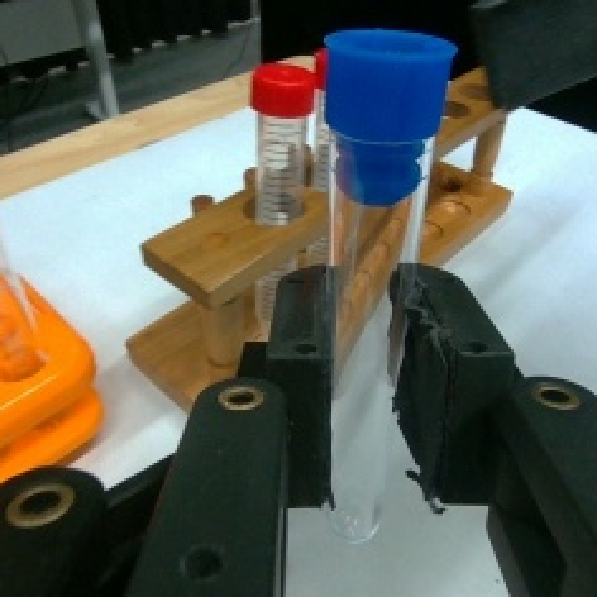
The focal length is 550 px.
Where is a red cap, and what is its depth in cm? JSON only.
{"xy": [282, 87], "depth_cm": 16.8}
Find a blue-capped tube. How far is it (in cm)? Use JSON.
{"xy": [385, 87], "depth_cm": 5.5}
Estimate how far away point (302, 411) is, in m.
0.081
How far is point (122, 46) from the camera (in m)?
2.133
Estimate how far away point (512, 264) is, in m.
0.316
